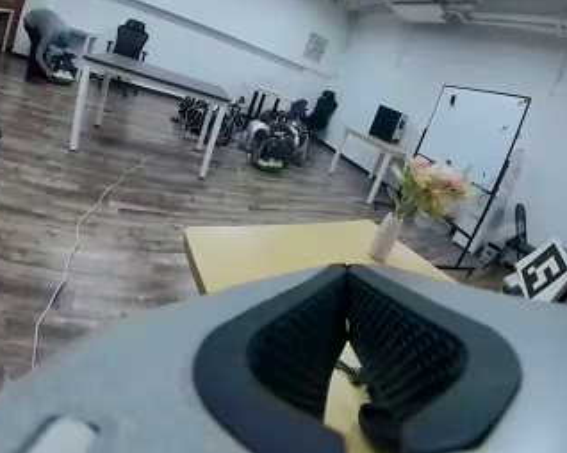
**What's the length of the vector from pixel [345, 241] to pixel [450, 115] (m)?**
approx 2.67 m

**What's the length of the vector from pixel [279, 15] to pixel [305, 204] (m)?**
approx 4.07 m

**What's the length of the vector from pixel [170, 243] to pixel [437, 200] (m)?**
approx 1.55 m

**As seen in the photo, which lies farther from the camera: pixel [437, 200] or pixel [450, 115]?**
Pixel [450, 115] is more distant.

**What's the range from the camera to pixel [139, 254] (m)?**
I'd estimate 1.52 m.

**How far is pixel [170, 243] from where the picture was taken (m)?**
It's roughly 1.69 m from the lens.

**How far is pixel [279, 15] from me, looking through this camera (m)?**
Approximately 4.21 m.

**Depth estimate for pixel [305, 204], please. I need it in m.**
Close to 2.86 m.

